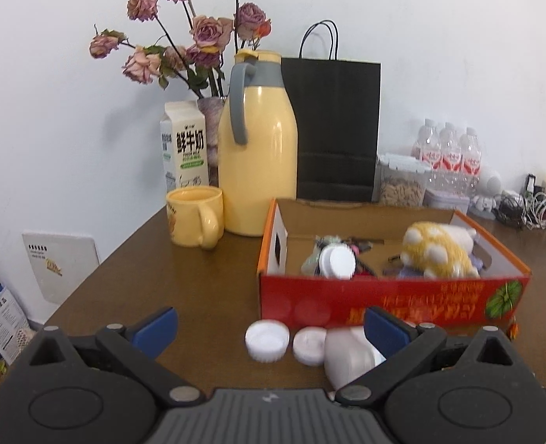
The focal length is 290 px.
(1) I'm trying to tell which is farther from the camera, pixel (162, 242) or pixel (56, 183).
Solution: pixel (56, 183)
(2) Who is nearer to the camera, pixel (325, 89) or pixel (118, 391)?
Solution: pixel (118, 391)
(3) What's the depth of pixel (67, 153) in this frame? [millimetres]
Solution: 737 mm
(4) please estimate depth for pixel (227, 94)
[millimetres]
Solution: 555 mm
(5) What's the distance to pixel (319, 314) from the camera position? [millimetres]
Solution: 269 mm
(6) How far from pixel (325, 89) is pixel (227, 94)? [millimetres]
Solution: 198 mm
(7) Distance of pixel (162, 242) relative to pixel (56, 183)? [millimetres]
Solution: 638 mm
